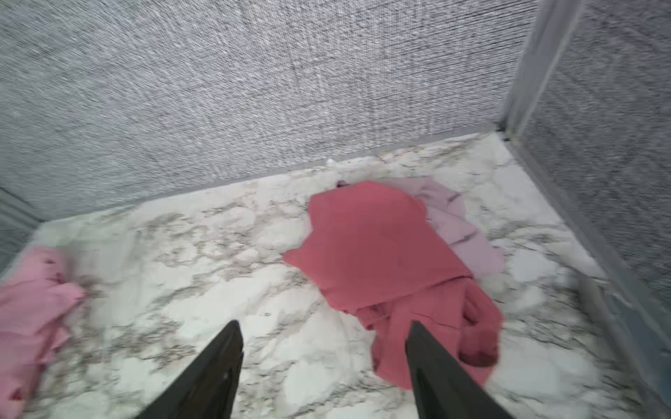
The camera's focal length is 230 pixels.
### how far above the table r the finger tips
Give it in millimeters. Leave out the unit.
245

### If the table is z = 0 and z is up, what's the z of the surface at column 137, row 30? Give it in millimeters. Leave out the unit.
280

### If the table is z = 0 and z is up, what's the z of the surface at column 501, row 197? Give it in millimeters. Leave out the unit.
0

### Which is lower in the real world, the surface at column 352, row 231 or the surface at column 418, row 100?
surface at column 418, row 100

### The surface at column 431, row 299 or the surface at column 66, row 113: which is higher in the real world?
surface at column 66, row 113

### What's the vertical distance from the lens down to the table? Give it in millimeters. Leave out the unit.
348

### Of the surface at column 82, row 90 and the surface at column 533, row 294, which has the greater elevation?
surface at column 82, row 90

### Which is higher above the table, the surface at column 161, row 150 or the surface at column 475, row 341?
surface at column 161, row 150

